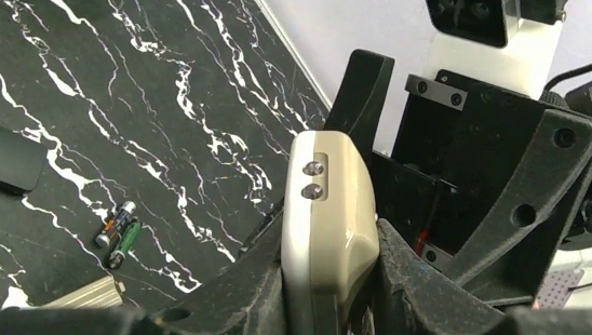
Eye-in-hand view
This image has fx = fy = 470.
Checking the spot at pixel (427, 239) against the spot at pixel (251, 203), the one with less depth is the spot at pixel (427, 239).
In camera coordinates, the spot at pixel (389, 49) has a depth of 71.3 centimeters.
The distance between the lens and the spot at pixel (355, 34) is 71.9 centimeters.
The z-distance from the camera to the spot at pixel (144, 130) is 44.3 centimeters.
